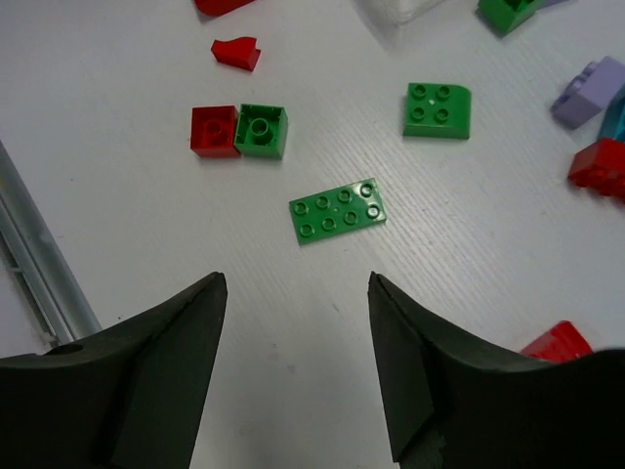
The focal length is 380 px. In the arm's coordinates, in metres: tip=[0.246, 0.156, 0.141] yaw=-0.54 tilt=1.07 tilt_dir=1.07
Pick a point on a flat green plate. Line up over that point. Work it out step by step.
Flat green plate: pixel (339, 210)
Going straight down, the gripper lands at: (319, 294)
Offset right in the image ≈ 0.015 m
Offset up in the image ≈ 0.058 m
Image right, in the arm's axes = (cos(yaw), sin(yaw)) = (cos(-0.54), sin(-0.54)) = (0.858, -0.514)
Image up, in the arm's axes = (-sin(yaw), cos(yaw)) = (0.514, 0.858)
Move = offset right × image right + offset up × image up = 0.015 × (0.858, -0.514) + 0.058 × (0.514, 0.858) = (0.043, 0.042) m
New position = tip + move = (0.246, 0.156) + (0.043, 0.042) = (0.289, 0.198) m
Length of the move = √(0.043² + 0.042²) = 0.060 m
Lined up already (within 0.02 m)? 0.060 ≥ 0.02, so no
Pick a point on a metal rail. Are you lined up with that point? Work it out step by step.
Metal rail: pixel (34, 265)
Going straight down, the gripper lands at: (319, 294)
Offset right in the image ≈ -0.228 m
Offset up in the image ≈ 0.023 m
Image right, in the arm's axes = (cos(yaw), sin(yaw)) = (cos(-0.54), sin(-0.54)) = (0.858, -0.514)
Image up, in the arm's axes = (-sin(yaw), cos(yaw)) = (0.514, 0.858)
Move = offset right × image right + offset up × image up = -0.228 × (0.858, -0.514) + 0.023 × (0.514, 0.858) = (-0.184, 0.137) m
New position = tip + move = (0.246, 0.156) + (-0.184, 0.137) = (0.062, 0.293) m
Length of the move = √((-0.184)² + 0.137²) = 0.229 m
Lined up (within 0.02 m)? 0.229 ≥ 0.02, so no
